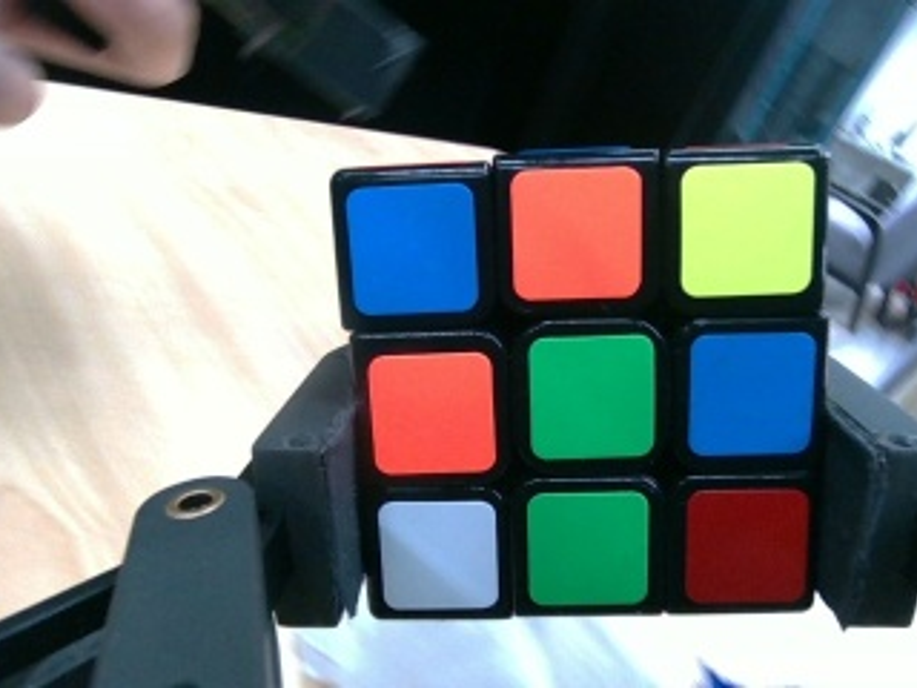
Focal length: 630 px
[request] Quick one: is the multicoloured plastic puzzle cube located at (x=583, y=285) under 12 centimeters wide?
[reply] yes
